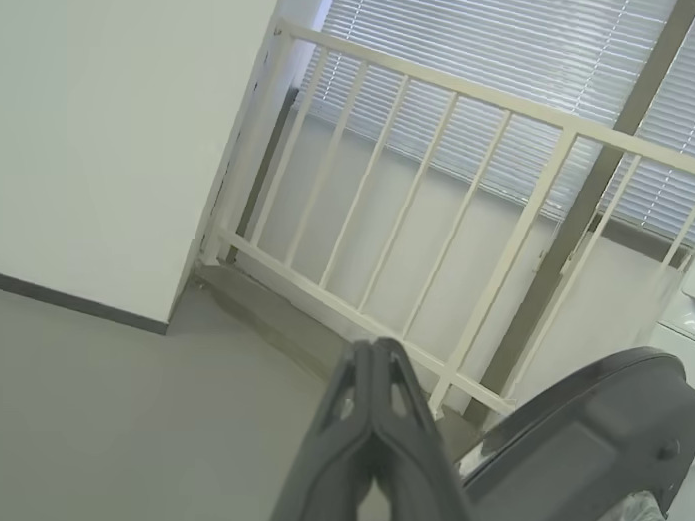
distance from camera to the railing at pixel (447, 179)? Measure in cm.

146.8 centimeters

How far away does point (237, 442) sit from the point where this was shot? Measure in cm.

113.0 centimeters

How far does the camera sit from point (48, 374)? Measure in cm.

112.9 centimeters

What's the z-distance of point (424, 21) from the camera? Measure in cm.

160.8 centimeters

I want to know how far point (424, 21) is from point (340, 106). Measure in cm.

39.6 centimeters

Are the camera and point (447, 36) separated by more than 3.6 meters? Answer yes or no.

no

